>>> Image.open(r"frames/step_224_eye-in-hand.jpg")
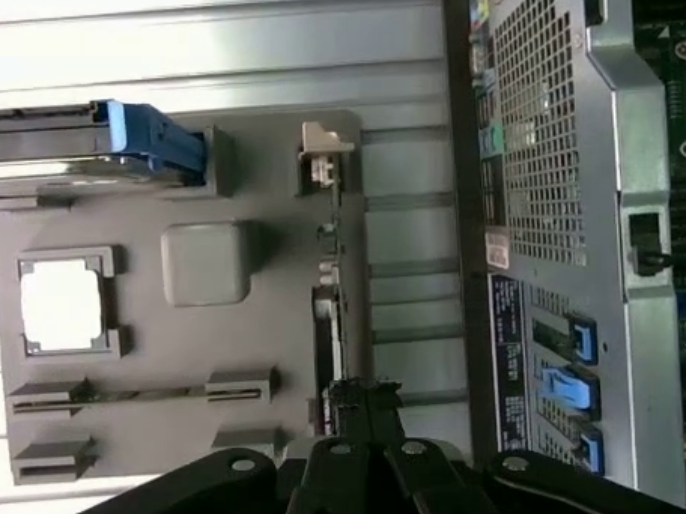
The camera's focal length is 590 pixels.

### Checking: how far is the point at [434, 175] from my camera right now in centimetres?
35.1 centimetres, roughly.

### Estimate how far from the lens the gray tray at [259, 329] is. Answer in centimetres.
Roughly 35.0 centimetres from the viewpoint.

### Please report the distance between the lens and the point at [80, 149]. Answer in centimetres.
Around 19.4 centimetres.

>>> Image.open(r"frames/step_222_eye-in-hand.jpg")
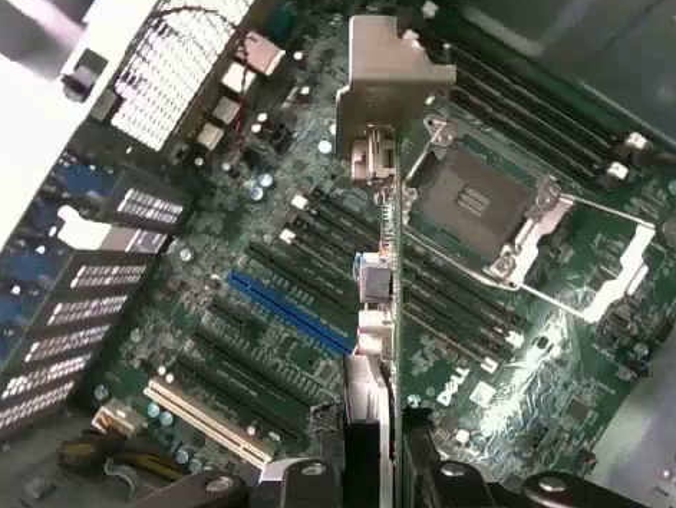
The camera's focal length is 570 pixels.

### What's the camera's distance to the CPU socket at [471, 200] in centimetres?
Roughly 34.6 centimetres.

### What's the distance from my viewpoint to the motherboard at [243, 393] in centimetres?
About 34.8 centimetres from the camera.

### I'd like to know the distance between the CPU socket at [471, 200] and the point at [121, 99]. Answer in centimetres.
About 20.9 centimetres, straight-line.

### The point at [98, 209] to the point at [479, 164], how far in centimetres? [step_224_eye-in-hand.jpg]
Around 22.2 centimetres, point to point.

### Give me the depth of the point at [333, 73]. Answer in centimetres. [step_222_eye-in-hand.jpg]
Depth: 35.1 centimetres.

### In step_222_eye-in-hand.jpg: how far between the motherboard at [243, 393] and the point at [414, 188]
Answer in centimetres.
Roughly 16.4 centimetres.

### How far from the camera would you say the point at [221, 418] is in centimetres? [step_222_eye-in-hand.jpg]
Close to 34.4 centimetres.

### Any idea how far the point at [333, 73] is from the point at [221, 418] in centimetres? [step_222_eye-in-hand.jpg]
Roughly 22.3 centimetres in a straight line.

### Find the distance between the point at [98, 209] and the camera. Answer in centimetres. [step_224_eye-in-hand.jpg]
34.0 centimetres from the camera.

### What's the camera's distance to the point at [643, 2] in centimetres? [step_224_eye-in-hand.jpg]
33.1 centimetres from the camera.

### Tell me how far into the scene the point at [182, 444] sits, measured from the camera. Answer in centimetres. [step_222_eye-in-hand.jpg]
Around 34.8 centimetres.

